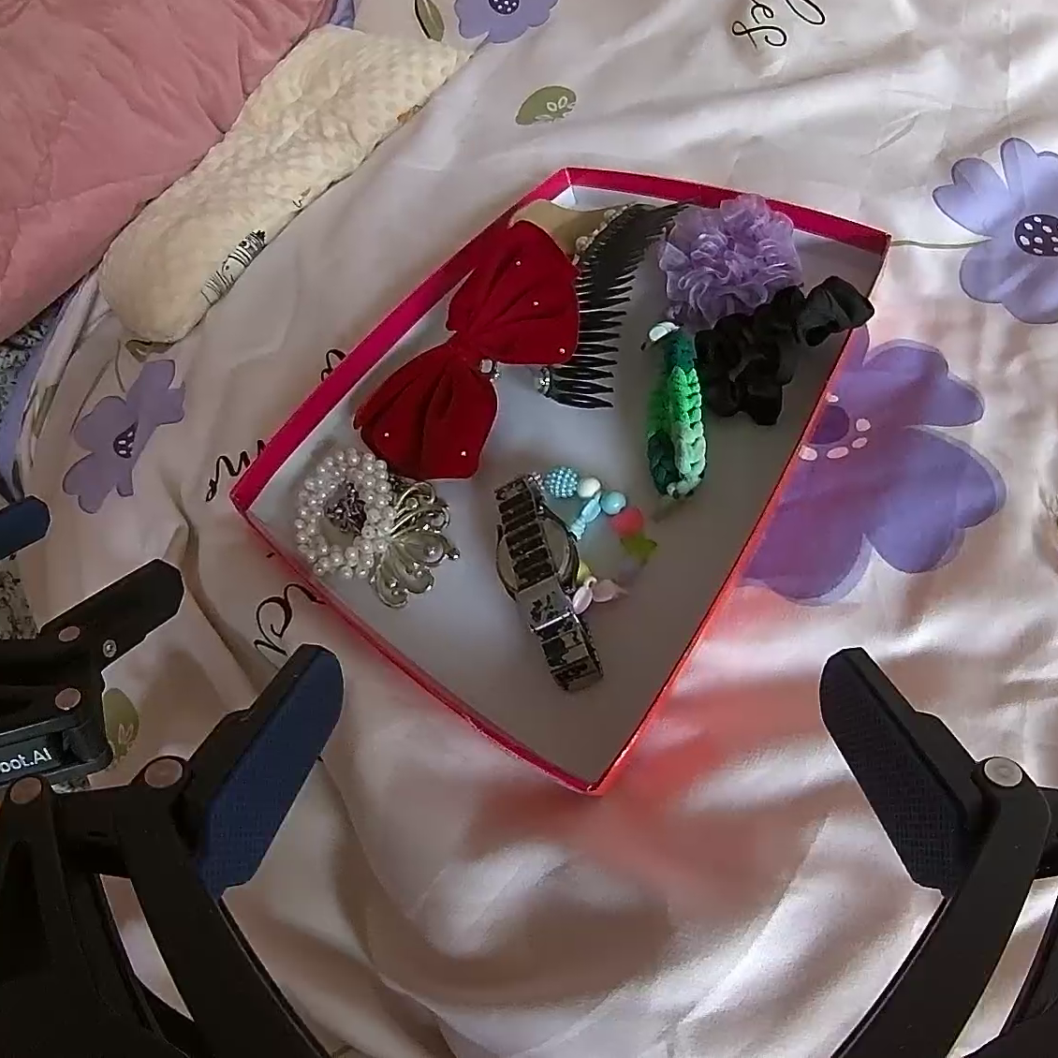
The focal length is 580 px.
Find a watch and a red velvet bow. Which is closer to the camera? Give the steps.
Watch: at (536, 565), depth ≈ 19.5 cm
Red velvet bow: at (515, 312), depth ≈ 24.0 cm
Comparison: 19.5 < 24.0
Closer: watch
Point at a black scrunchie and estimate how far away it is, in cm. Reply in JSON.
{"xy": [749, 354], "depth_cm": 23.1}
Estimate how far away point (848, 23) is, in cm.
29.7
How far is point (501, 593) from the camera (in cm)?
21.0
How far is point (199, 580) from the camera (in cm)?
23.5
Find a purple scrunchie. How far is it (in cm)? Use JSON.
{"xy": [728, 257], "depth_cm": 25.0}
